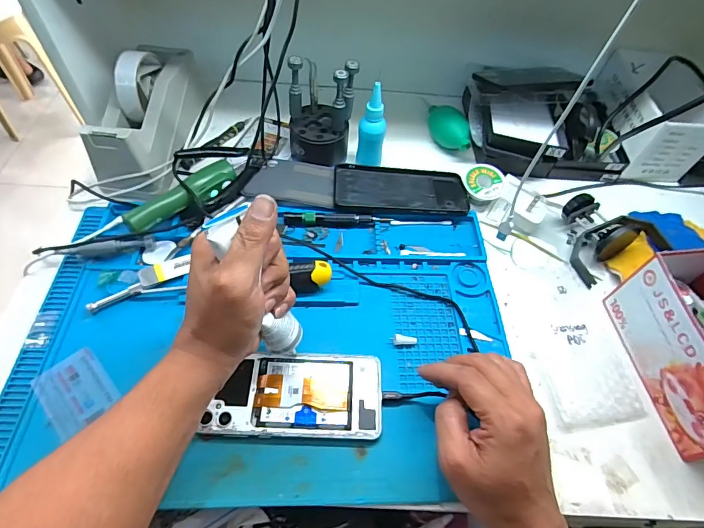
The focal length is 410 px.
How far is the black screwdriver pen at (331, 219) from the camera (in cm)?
49.3
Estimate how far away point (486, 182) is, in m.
0.513
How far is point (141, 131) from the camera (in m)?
0.473
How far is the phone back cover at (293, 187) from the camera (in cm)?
51.8
